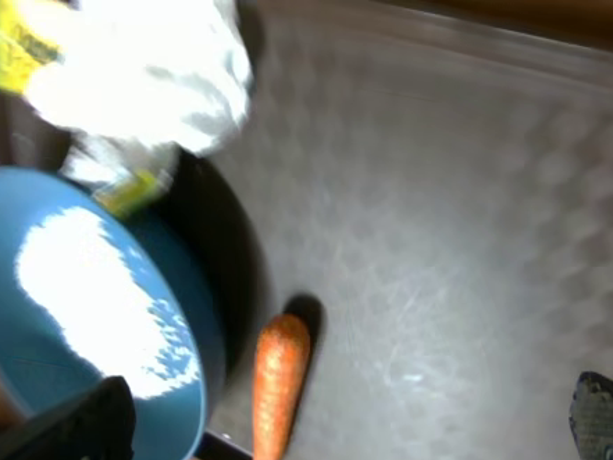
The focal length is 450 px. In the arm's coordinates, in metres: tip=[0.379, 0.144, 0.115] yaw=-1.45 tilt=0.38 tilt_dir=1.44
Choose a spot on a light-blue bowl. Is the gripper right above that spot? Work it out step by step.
Light-blue bowl: at (4, 202)
Where the gripper would land: (443, 240)
Gap right in the picture ≈ -0.258 m
Gap up in the picture ≈ 0.001 m
Picture right, in the arm's axes = (cos(yaw), sin(yaw)) = (cos(-1.45), sin(-1.45)) = (0.121, -0.993)
Picture up, in the arm's axes = (-sin(yaw), cos(yaw)) = (0.993, 0.121)
Move = gap right × picture right + gap up × picture up = -0.258 × (0.121, -0.993) + 0.001 × (0.993, 0.121) = (-0.030, 0.256) m
Target = tip + move = (0.379, 0.144) + (-0.030, 0.256) = (0.349, 0.400) m
Length of the move = √((-0.030)² + 0.256²) = 0.258 m
Lined up (within 0.02 m)? 0.258 ≥ 0.02, so no
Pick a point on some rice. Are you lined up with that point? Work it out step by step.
Rice: at (72, 271)
Where the gripper would land: (443, 240)
Gap right in the picture ≈ -0.248 m
Gap up in the picture ≈ -0.053 m
Picture right, in the arm's axes = (cos(yaw), sin(yaw)) = (cos(-1.45), sin(-1.45)) = (0.121, -0.993)
Picture up, in the arm's axes = (-sin(yaw), cos(yaw)) = (0.993, 0.121)
Move = gap right × picture right + gap up × picture up = -0.248 × (0.121, -0.993) + (-0.053) × (0.993, 0.121) = (-0.083, 0.240) m
Target = tip + move = (0.379, 0.144) + (-0.083, 0.240) = (0.296, 0.384) m
Length of the move = √((-0.083)² + 0.240²) = 0.254 m
Lined up (within 0.02 m)? 0.254 ≥ 0.02, so no
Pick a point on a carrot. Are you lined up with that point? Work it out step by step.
Carrot: at (282, 346)
Where the gripper would land: (443, 240)
Gap right in the picture ≈ -0.073 m
Gap up in the picture ≈ -0.060 m
Picture right, in the arm's axes = (cos(yaw), sin(yaw)) = (cos(-1.45), sin(-1.45)) = (0.121, -0.993)
Picture up, in the arm's axes = (-sin(yaw), cos(yaw)) = (0.993, 0.121)
Move = gap right × picture right + gap up × picture up = -0.073 × (0.121, -0.993) + (-0.060) × (0.993, 0.121) = (-0.068, 0.065) m
Target = tip + move = (0.379, 0.144) + (-0.068, 0.065) = (0.311, 0.209) m
Length of the move = √((-0.068)² + 0.065²) = 0.094 m
Lined up (within 0.02 m)? 0.094 ≥ 0.02, so no
